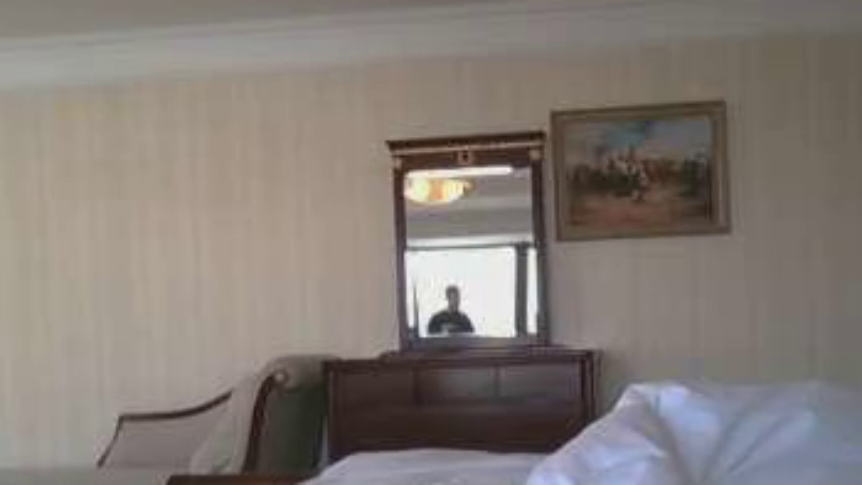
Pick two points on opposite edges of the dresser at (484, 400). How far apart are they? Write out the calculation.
Physical size ≈ 113.4 cm
Opposite edges: (329, 406), (595, 396)
Apparent size = sqrt((595 - 329)^2 + (406 - 396)^2) = 266 px
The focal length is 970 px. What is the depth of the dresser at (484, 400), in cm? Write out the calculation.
Depth = focal length * physical size / apparent size = 970 * 113.4 / 266 = 413.5 cm
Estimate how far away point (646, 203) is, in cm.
446.4
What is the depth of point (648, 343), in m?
4.490
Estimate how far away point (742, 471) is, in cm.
129.5
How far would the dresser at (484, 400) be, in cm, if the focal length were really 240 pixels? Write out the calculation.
Depth = focal length * physical size / apparent size = 240 * 113.4 / 266 = 102.3 cm
